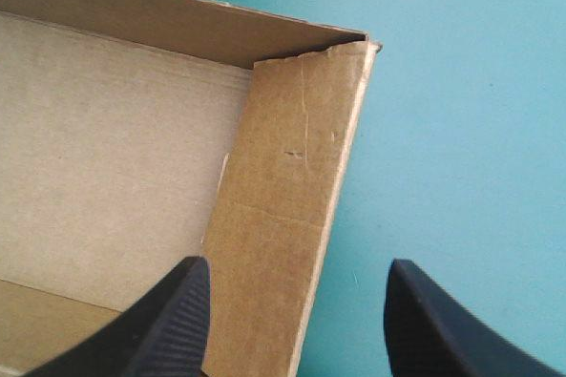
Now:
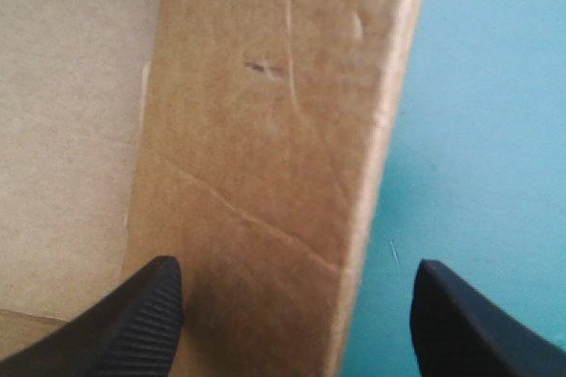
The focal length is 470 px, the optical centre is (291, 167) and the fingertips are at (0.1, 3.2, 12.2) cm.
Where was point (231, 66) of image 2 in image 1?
[277, 153]
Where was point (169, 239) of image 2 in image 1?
[233, 241]
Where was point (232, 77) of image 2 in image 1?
[277, 158]
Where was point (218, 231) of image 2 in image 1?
[264, 229]
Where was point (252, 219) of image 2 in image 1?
[283, 219]
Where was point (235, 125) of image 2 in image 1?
[277, 179]
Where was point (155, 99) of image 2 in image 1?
[230, 172]
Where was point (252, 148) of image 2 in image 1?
[285, 188]
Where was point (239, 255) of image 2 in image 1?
[275, 236]
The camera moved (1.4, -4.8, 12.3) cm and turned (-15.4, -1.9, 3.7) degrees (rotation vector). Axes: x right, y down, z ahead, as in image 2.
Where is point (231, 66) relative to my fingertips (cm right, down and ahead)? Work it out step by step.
In image 1: (277, 153)
Lens distortion: small
With the camera's turn undone = (277, 153) rotated by (15.4, 1.9, -3.7) degrees = (287, 23)
Parallax in x = 287 - 231 = 56 px
Pixels from centre = 287 - 291 = -4 px
Depth = (focal length · move right - pixels from centre · move ahead) / parallax = (470 · 1.4 - (-4) · 12.3) / 56 = (658 - (-49.2)) / 56 = 707.2 / 56 = 12.6 cm
Right of the camera = (x - centre x) · depth / focal length = (231 - 291) · 12.6 / 470 = -1.6 cm
Down from the camera = (y - centre y) · depth / focal length = (66 - 167) · 12.6 / 470 = -2.7 cm
From the fingertips = (right, down, depth) - fingertips = (-1.6, -2.7, 12.6) - (0.1, 3.2, 12.2) = (-1.7, -5.9, 0.4) cm
Is that point where the fingertips would close? no
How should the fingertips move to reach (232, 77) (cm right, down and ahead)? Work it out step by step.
In image 1: (277, 158)
Lens distortion: small
With the camera's turn undone = (277, 158) rotated by (15.4, 1.9, -3.7) degrees = (288, 28)
Parallax in x = 288 - 232 = 56 px
Pixels from centre = 288 - 291 = -3 px
Depth = (focal length · move right - pixels from centre · move ahead) / parallax = (470 · 1.4 - (-3) · 12.3) / 56 = (658 - (-36.9)) / 56 = 694.9 / 56 = 12.4 cm
Right of the camera = (x - centre x) · depth / focal length = (232 - 291) · 12.4 / 470 = -1.6 cm
Down from the camera = (y - centre y) · depth / focal length = (77 - 167) · 12.4 / 470 = -2.4 cm
From the fingertips = (right, down, depth) - fingertips = (-1.6, -2.4, 12.4) - (0.1, 3.2, 12.2) = (-1.7, -5.6, 0.2) cm
Is that point where the fingertips would close? no
